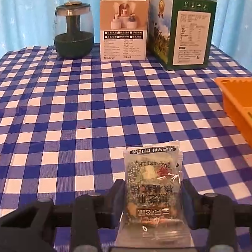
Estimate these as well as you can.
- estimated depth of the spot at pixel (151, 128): 424 millimetres
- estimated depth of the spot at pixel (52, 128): 419 millimetres
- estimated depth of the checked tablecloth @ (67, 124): 429 millimetres
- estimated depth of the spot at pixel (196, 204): 97 millimetres
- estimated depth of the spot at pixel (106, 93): 507 millimetres
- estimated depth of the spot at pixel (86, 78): 569 millimetres
